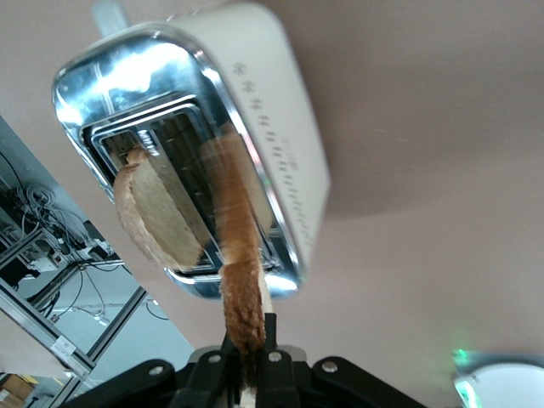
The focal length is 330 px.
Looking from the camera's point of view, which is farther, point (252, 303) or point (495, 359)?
point (495, 359)

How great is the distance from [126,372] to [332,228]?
1.276 feet

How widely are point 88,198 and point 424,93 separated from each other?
1.763 feet

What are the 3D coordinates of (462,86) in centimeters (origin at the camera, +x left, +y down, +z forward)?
(-18.8, -12.1, 32.6)

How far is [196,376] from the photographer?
0.347 feet

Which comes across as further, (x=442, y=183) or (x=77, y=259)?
(x=77, y=259)

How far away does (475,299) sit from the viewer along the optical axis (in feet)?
1.579

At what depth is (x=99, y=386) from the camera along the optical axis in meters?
0.102

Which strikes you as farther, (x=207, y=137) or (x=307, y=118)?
(x=307, y=118)

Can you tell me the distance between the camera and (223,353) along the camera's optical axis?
0.397 feet

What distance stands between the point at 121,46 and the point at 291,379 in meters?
0.206

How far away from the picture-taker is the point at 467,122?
34.5 centimetres

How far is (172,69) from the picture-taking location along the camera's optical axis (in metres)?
0.200

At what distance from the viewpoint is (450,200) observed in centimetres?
40.0

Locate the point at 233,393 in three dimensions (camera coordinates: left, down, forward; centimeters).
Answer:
(1.6, 7.0, 12.4)

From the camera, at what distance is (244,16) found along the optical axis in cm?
27.2

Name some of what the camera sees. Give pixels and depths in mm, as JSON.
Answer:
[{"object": "darker crust", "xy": [243, 302], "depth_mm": 124}]

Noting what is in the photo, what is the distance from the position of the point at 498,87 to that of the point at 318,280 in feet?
1.182
